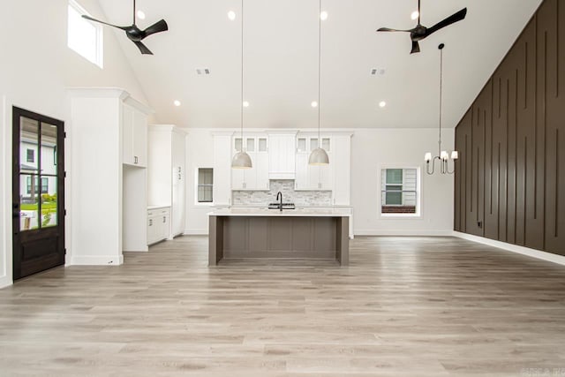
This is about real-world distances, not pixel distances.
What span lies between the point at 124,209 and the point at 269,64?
422cm

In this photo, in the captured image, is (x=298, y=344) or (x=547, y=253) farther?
(x=547, y=253)

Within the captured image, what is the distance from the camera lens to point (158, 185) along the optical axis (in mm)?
7988

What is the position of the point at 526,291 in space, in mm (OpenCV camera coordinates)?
(2930, 1240, 4031)

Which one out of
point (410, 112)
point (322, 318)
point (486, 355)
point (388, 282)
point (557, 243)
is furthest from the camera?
point (410, 112)

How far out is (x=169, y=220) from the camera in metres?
8.02

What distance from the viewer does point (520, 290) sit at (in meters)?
4.06

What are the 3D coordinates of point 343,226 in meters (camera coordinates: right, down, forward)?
(0.98, 0.60, 5.35)

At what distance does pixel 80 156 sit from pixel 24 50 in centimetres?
162

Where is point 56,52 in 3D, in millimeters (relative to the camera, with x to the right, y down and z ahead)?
(-3379, -2029, 5012)

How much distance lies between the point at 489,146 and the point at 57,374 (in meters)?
8.37

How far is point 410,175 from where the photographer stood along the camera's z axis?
42.6 feet

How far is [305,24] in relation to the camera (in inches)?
252

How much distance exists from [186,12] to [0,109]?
3601mm

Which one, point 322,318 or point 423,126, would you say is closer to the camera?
point 322,318

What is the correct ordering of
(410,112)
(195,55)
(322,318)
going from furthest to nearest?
1. (410,112)
2. (195,55)
3. (322,318)

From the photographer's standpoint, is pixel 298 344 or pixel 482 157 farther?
pixel 482 157

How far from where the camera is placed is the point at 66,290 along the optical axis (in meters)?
3.97

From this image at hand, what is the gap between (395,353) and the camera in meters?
2.49

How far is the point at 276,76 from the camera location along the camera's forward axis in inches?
296

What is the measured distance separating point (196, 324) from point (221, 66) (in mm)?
5773

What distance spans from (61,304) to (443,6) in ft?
24.1

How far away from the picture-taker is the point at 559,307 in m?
3.48
